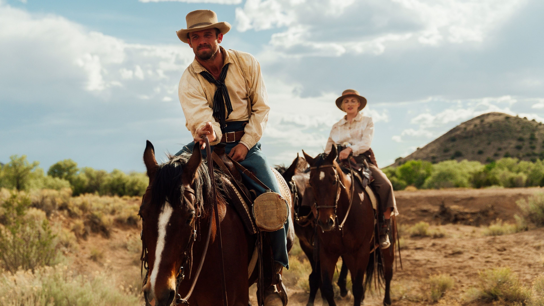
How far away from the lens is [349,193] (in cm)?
630

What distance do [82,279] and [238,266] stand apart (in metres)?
6.28

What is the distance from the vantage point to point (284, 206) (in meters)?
3.25

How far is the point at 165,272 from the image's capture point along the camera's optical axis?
224 cm

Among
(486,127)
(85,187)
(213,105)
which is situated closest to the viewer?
(213,105)

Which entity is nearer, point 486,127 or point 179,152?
point 179,152

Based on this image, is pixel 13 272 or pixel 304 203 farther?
pixel 13 272

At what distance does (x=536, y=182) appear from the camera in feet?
90.2

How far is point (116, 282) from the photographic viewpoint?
32.8ft

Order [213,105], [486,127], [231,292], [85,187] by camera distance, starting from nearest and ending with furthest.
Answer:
[231,292] < [213,105] < [85,187] < [486,127]

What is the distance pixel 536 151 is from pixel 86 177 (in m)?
56.4

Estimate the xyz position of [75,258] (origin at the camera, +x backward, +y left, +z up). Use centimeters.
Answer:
(-1219, 596, -319)

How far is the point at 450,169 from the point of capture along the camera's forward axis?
120 ft

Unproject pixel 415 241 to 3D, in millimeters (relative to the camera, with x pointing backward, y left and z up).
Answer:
(-13938, -4976, -3070)

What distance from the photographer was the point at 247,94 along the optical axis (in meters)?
3.98

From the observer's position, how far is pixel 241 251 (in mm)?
3096

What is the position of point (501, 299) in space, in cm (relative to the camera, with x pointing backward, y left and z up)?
(-702, -400, -255)

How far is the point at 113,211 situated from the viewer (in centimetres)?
1731

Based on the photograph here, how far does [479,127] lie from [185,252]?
247 ft

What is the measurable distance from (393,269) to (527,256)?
3.18 meters

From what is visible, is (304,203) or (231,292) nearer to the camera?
(231,292)

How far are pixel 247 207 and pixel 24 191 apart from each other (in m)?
17.9

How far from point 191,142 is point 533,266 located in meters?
8.85
